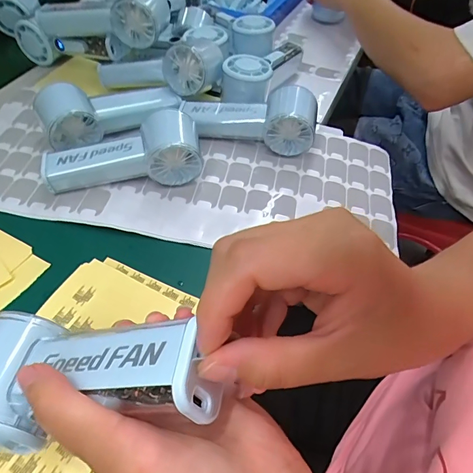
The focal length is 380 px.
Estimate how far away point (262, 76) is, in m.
0.473
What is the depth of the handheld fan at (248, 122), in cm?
43.1
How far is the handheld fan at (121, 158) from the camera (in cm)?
38.4
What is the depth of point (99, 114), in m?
0.399
